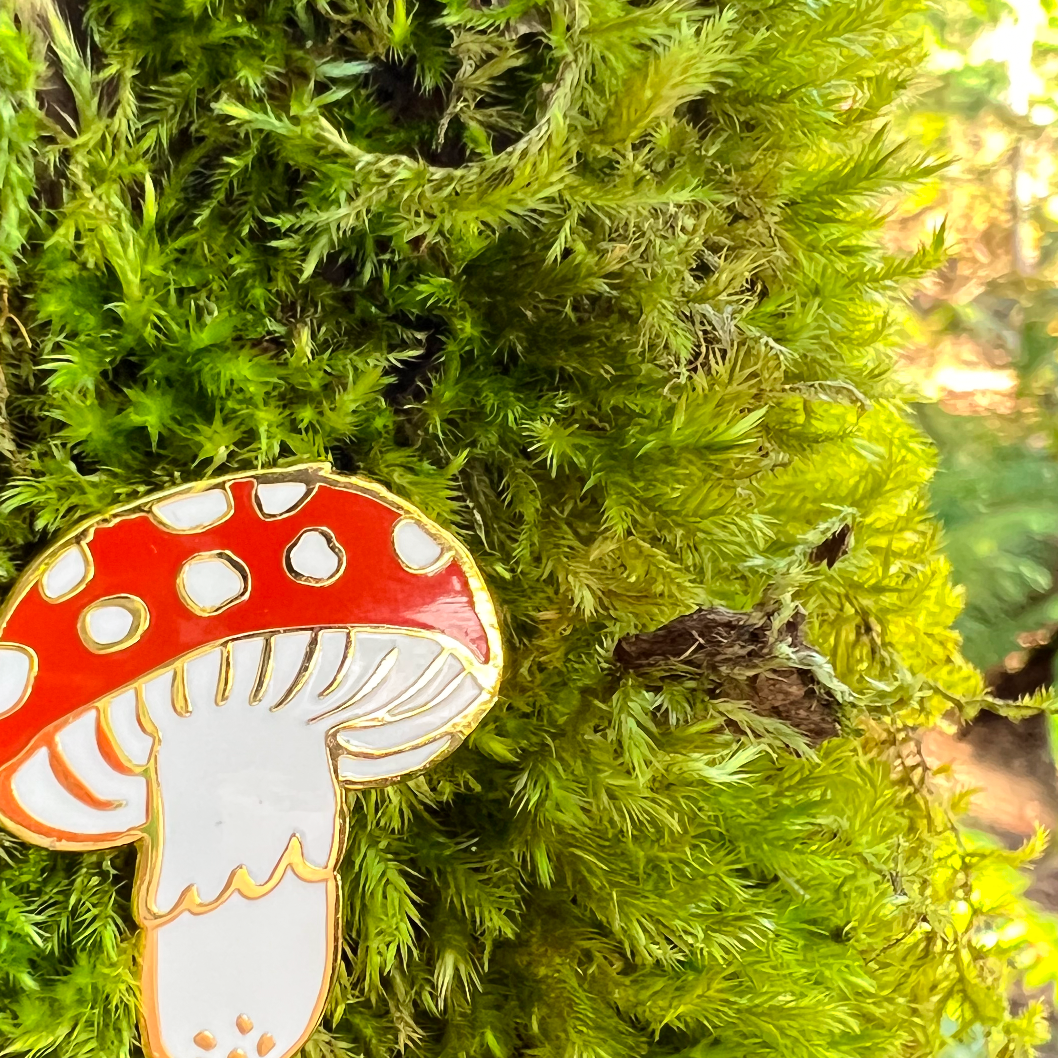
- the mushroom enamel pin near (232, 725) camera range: 6.5 cm
